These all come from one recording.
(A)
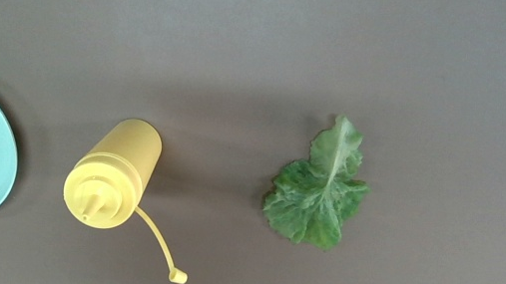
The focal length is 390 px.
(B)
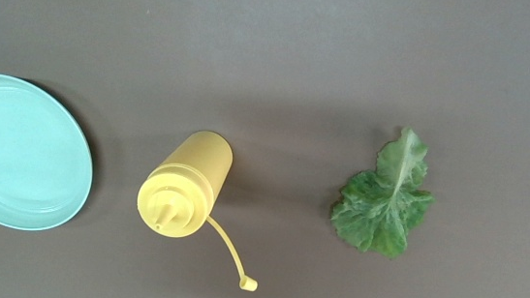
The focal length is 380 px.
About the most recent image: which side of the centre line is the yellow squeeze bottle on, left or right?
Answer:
left
